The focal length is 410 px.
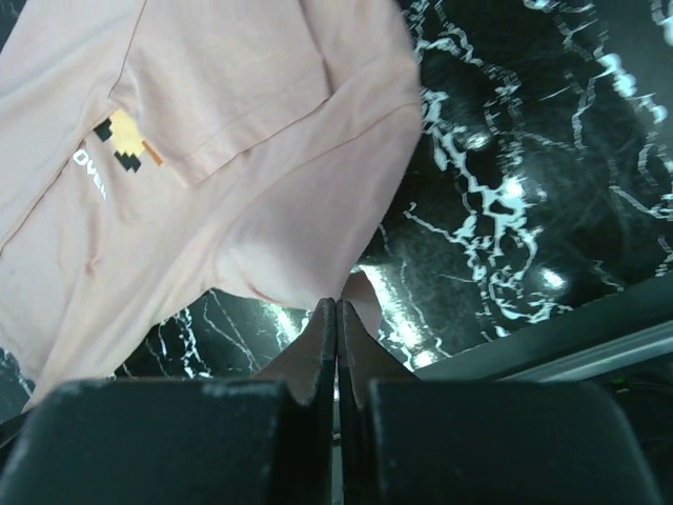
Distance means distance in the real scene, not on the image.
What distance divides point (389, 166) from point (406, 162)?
15 millimetres

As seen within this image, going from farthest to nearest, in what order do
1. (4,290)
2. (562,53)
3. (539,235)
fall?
1. (4,290)
2. (539,235)
3. (562,53)

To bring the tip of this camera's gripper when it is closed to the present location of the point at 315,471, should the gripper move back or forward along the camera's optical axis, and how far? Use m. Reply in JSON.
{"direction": "back", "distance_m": 0.087}

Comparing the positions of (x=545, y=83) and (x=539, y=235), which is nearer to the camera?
(x=545, y=83)

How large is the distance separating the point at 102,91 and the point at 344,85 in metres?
0.230

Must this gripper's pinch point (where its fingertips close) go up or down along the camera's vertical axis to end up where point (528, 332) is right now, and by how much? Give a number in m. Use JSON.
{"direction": "down", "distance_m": 0.038}

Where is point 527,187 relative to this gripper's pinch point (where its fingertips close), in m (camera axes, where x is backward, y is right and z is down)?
(-0.132, 0.130, -0.067)

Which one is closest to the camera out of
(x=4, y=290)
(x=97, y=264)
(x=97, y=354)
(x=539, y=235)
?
(x=539, y=235)

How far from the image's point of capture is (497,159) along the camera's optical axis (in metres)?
0.282

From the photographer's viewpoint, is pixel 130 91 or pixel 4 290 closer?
pixel 130 91

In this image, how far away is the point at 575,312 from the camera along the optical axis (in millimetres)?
294

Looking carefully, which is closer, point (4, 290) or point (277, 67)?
point (277, 67)

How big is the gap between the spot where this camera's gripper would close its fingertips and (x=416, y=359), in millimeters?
218

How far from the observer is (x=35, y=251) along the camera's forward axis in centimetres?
46.3

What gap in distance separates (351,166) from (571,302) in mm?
184

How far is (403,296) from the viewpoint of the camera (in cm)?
33.4

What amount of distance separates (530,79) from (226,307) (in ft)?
1.034

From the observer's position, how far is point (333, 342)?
10.7 cm

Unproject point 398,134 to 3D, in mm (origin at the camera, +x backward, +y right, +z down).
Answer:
(-287, 40, -85)

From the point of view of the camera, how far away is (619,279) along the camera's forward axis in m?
0.277

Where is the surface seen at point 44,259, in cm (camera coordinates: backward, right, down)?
(-46.0, -33.4, 0.3)

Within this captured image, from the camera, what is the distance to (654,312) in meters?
0.278

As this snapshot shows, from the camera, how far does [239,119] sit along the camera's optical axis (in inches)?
12.91

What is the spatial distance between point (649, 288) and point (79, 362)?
559mm

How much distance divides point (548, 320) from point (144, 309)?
374 millimetres

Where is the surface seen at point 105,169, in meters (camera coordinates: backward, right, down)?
(-0.396, -0.228, -0.084)

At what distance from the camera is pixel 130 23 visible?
339mm
